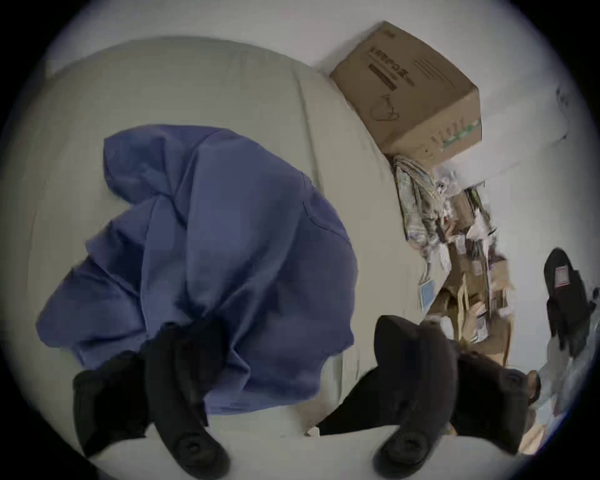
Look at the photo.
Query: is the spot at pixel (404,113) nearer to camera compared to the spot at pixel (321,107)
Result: nope
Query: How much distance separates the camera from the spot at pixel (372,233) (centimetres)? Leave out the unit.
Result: 35.0
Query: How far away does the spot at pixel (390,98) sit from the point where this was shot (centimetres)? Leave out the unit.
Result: 50.1
